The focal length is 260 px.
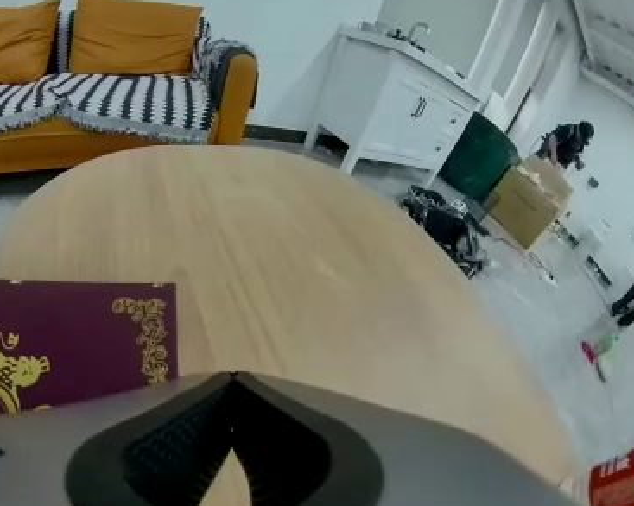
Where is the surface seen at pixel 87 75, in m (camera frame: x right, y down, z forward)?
(-0.825, -0.713, 0.614)

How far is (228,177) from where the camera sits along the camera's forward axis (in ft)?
0.974

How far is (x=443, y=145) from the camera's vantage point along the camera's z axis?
1.864 meters

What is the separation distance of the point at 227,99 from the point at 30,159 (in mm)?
681

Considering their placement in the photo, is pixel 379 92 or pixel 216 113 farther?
pixel 379 92

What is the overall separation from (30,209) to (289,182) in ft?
0.997

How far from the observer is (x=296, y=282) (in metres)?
0.224

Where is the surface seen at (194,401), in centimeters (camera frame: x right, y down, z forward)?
(-3.9, 5.2, 7.5)

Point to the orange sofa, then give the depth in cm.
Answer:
[16, 154], 41.3 cm

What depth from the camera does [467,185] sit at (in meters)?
2.447

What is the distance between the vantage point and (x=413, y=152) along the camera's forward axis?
5.735 feet

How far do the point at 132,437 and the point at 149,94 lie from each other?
3.170 feet

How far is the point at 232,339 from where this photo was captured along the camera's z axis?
0.534 feet

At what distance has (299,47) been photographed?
1302 millimetres

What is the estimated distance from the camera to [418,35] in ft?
4.928

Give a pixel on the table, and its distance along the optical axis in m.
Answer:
(294, 259), 0.242 m

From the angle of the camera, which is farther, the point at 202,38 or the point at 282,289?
the point at 202,38

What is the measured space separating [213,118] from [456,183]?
2.445m

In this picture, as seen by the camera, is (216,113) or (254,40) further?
(254,40)
